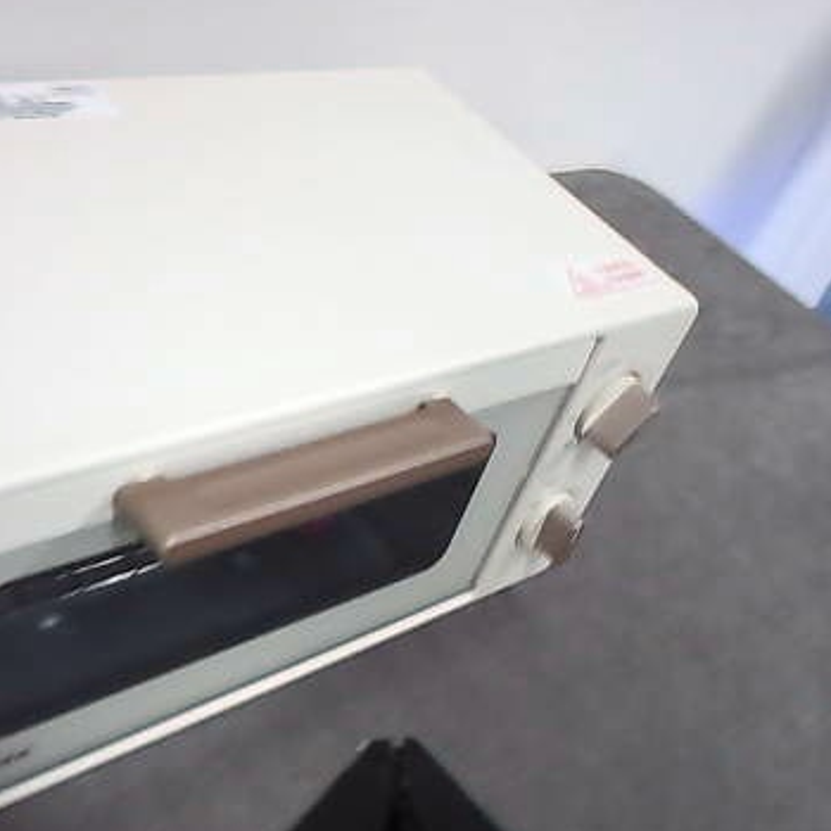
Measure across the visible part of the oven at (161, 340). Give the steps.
True span ≈ 27.0 cm
Opposite edges: (50, 84), (306, 672)
Span in pixels = √((306 - 50)² + (672 - 84)²) = 641 px
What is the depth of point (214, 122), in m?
0.46
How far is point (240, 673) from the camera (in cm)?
46.8
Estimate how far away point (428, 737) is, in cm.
52.4
